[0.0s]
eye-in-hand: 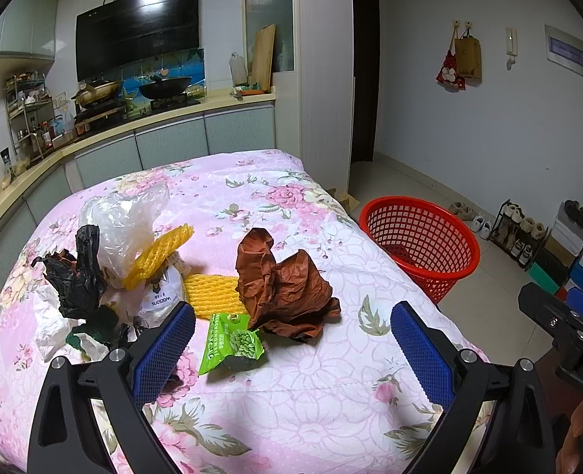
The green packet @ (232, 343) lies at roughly 16.3 cm from the camera.
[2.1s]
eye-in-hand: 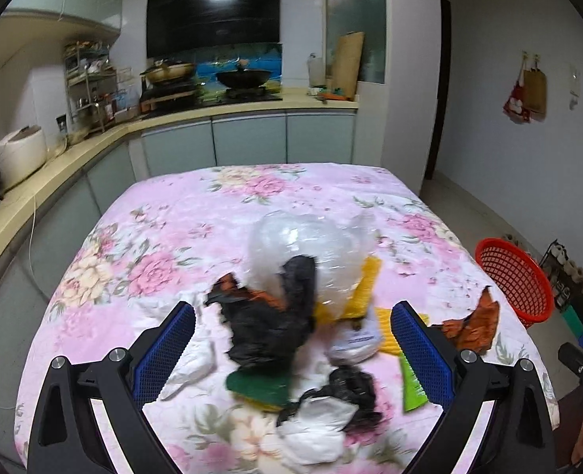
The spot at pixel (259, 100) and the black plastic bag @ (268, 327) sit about 123.3 cm from each other.
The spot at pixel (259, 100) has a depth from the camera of 110.4 cm.
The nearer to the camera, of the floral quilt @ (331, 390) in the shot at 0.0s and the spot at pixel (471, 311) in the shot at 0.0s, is the floral quilt @ (331, 390) in the shot at 0.0s.
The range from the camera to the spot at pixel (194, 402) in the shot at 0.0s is 14.1 cm.
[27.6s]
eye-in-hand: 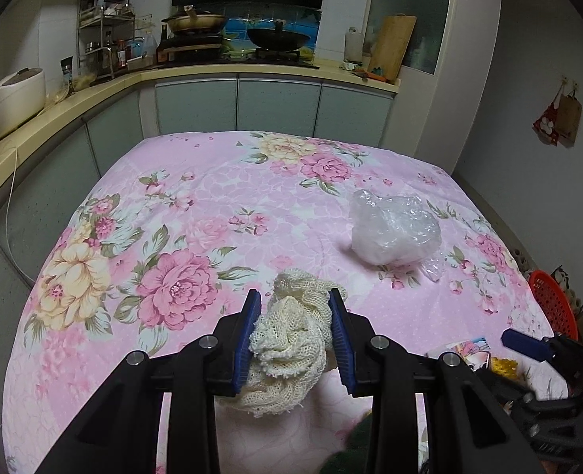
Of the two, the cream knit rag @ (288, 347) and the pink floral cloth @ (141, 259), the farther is the pink floral cloth.
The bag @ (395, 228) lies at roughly 19.6 cm from the camera.
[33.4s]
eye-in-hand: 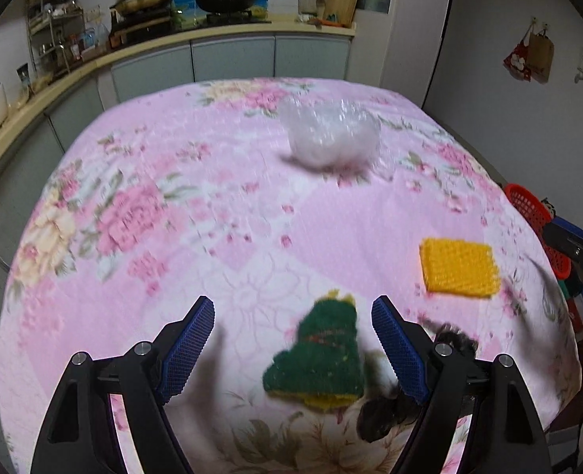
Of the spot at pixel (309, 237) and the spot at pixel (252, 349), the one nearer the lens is the spot at pixel (252, 349).
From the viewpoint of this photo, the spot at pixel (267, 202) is 20.6 cm away.
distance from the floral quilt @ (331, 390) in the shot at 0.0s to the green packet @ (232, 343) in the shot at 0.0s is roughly 8.1 cm
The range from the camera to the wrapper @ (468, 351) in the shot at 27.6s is 13.5 cm.
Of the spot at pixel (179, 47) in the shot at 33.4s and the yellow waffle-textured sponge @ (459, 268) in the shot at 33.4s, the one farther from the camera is the spot at pixel (179, 47) in the shot at 33.4s.
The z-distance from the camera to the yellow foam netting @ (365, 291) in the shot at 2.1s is 19.2 cm.
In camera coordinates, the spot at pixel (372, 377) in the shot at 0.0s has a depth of 15.8 cm.
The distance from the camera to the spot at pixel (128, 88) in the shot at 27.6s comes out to 64.5 cm.
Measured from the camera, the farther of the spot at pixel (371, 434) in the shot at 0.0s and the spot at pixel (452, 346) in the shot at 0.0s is the spot at pixel (371, 434) in the shot at 0.0s.
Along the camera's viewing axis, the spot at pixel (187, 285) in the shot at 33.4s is 15.5 cm out.
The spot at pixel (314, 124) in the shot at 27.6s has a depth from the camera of 104.9 cm.
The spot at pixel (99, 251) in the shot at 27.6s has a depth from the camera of 19.9 cm.
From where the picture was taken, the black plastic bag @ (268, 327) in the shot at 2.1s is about 13.9 cm away.
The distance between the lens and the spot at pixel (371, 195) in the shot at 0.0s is 181.7 cm.
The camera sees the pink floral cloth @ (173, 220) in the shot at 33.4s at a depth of 18.8 cm.
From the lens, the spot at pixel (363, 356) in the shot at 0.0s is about 17.6 cm away.
